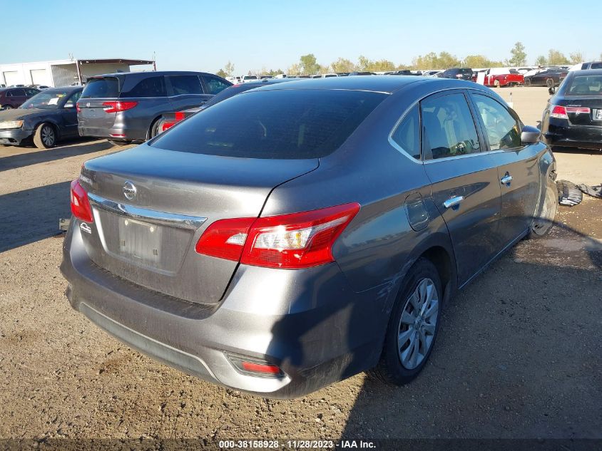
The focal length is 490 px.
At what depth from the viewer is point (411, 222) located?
2.57 m

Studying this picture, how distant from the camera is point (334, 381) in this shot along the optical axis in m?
2.29

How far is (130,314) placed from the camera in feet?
7.76

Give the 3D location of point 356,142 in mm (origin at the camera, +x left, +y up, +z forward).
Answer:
(-284, 420, 2510)

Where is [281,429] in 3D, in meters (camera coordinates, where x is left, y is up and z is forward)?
(0.10, -1.05, 2.54)

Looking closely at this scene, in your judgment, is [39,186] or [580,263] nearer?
[580,263]

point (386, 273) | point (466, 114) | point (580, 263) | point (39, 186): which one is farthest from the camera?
point (39, 186)

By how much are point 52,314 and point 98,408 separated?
4.45ft

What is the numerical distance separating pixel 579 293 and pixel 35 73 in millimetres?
60685

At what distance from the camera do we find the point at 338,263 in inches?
83.9

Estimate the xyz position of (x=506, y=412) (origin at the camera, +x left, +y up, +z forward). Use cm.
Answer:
(-109, -100, 263)

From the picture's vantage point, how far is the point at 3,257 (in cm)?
495

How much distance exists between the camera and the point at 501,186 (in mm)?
3659

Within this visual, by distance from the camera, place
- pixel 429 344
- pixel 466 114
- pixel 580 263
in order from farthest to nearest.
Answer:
pixel 580 263
pixel 466 114
pixel 429 344

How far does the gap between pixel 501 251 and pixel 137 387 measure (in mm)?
2859

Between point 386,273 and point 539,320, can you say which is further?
point 539,320

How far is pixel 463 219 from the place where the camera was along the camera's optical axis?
3.11 metres

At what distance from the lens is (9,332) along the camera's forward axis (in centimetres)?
349

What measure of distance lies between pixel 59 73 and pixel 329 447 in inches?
2176

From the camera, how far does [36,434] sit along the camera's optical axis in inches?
98.6

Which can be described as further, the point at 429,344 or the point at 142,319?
the point at 429,344

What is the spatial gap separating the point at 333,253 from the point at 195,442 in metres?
1.21

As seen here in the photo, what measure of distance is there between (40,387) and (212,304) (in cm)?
147
